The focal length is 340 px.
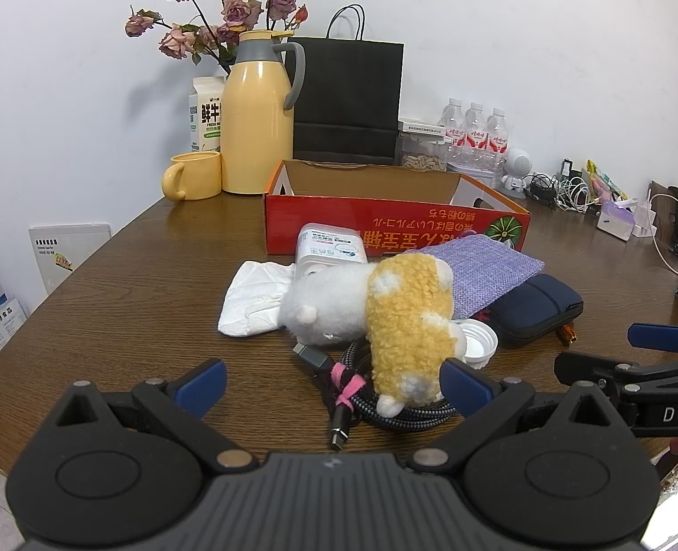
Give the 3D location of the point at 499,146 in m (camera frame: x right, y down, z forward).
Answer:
(0.412, -0.330, 0.746)

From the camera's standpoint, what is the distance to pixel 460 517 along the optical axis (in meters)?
0.04

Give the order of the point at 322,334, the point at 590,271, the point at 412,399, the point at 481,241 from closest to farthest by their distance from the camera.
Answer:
the point at 412,399, the point at 322,334, the point at 481,241, the point at 590,271

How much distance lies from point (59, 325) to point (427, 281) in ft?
1.05

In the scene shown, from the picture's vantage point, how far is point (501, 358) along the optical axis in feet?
0.80

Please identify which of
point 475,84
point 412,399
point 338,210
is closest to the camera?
point 412,399

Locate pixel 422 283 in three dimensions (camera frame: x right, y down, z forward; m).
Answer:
(0.050, 0.005, 0.199)

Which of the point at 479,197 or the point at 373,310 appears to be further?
the point at 479,197

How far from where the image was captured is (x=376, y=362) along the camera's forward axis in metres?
0.18

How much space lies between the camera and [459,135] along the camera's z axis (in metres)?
0.74

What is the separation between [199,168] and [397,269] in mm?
471

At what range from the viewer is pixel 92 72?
62.6 centimetres

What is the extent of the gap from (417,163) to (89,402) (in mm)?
731

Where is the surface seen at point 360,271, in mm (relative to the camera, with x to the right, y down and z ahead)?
(14, -3, 218)

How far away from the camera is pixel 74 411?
0.223ft

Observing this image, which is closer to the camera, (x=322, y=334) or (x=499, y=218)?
(x=322, y=334)

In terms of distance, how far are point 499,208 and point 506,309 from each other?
0.803 feet

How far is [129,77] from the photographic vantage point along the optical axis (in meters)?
0.66

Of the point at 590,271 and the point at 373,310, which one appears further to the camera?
the point at 590,271

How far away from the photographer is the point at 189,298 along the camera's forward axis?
292 mm

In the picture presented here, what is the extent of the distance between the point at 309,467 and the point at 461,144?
841 mm

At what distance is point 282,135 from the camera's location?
56.2 centimetres

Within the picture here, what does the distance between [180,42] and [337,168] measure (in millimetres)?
396
